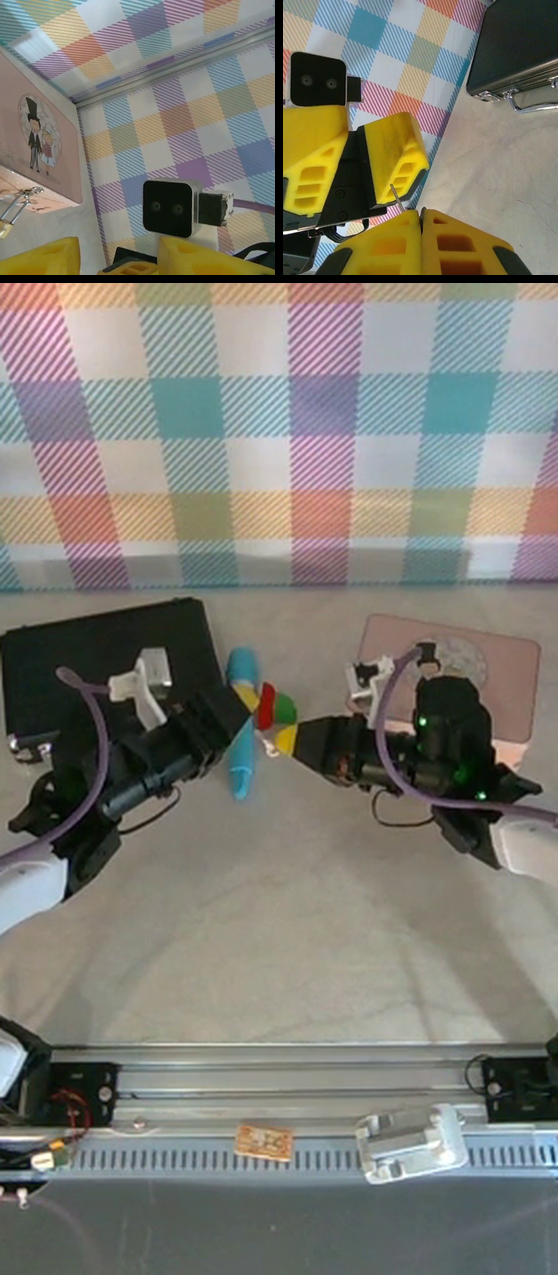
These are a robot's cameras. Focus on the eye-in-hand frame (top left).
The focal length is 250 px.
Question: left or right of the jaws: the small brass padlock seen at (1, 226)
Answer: left

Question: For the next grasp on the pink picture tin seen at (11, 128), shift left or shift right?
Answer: left

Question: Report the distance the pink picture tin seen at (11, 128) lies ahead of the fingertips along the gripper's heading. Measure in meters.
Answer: 0.250 meters

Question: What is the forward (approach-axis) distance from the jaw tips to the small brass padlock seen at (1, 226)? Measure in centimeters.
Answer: 20.7 centimeters

